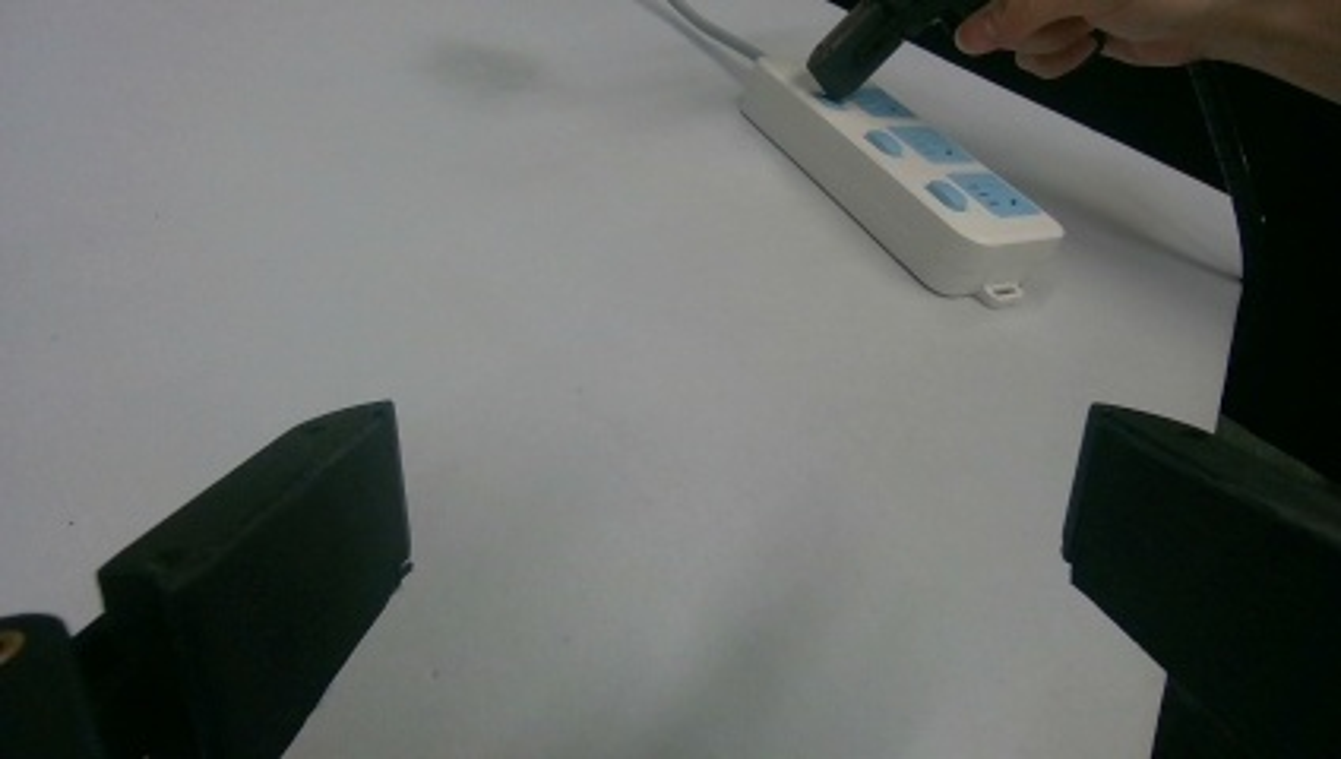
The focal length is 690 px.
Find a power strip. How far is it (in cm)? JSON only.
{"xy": [963, 229], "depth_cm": 27.3}
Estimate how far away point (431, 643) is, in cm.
14.1
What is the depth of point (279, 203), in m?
0.22
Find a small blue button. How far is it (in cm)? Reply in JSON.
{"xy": [944, 191], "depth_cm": 29.3}
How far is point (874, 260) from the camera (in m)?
0.29
